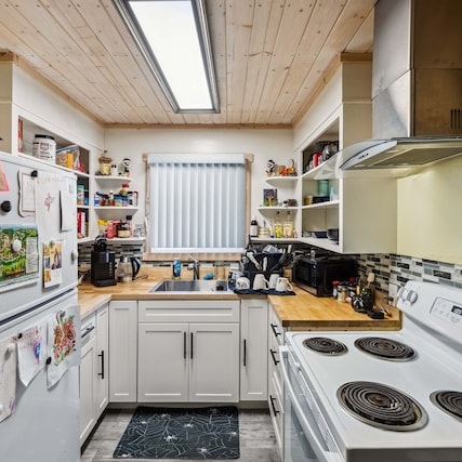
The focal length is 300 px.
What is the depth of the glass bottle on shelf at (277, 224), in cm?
297.1
